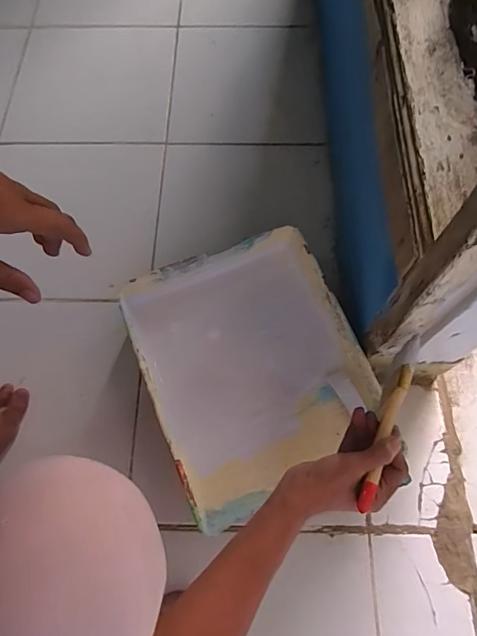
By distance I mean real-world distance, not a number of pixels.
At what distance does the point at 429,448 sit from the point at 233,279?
0.365 metres

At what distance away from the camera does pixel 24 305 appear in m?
0.689

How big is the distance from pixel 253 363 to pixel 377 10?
0.479 metres

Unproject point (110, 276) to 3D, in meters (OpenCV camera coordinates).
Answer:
(-0.217, -0.070, 0.726)

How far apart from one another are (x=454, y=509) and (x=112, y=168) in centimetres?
76.2

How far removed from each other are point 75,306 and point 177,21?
2.224 feet

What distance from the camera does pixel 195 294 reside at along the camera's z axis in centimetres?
65.3

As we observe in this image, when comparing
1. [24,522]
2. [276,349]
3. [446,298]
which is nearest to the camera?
[24,522]

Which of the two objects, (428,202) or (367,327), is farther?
(367,327)

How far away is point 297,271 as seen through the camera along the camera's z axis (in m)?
0.623

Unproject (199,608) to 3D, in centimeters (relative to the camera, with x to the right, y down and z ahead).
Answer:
(-3.3, 25.0, 36.9)

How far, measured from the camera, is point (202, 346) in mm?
630

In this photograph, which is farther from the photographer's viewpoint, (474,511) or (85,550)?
(474,511)

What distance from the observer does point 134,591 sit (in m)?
0.223

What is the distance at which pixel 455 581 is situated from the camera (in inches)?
20.85

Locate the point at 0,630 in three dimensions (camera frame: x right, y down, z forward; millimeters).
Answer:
(-109, 144, 197)

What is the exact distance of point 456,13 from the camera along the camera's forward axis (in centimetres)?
50.3

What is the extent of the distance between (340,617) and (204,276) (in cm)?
48.0

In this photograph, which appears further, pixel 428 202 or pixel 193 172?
pixel 193 172

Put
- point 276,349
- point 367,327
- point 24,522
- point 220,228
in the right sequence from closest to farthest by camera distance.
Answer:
point 24,522 < point 367,327 < point 276,349 < point 220,228

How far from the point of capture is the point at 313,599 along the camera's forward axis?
0.522 meters

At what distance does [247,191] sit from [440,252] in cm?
49.2

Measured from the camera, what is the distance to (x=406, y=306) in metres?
0.429
